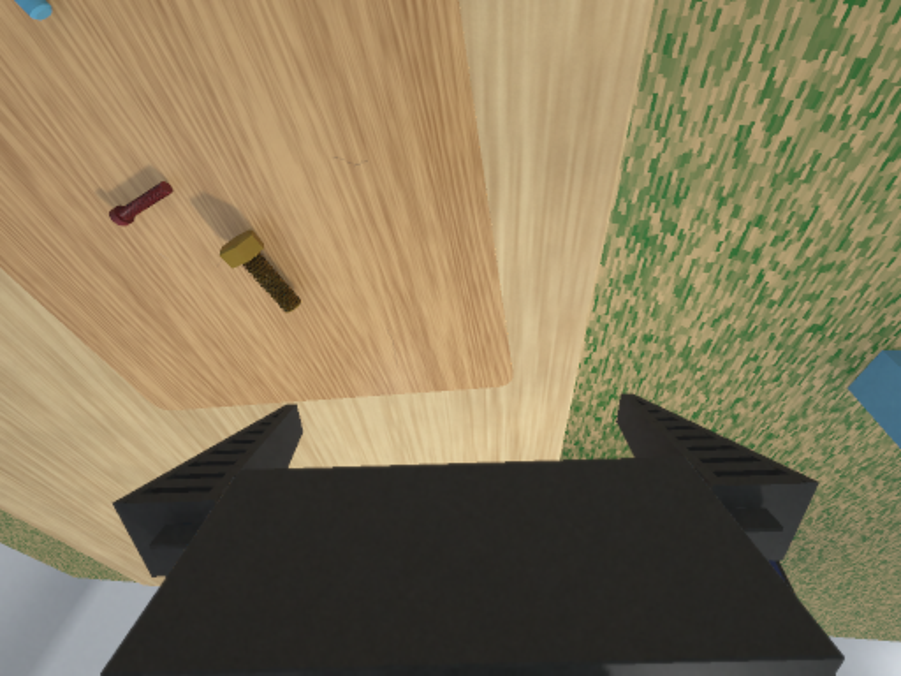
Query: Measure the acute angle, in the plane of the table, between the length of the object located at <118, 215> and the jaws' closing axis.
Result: 24 deg
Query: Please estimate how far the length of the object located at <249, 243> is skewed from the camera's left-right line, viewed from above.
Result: 65 deg
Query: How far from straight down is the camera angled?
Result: 42 deg
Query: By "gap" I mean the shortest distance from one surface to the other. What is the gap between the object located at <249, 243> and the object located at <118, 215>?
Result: 0.031 m
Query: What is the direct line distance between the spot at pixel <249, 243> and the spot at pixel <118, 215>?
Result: 0.067 m
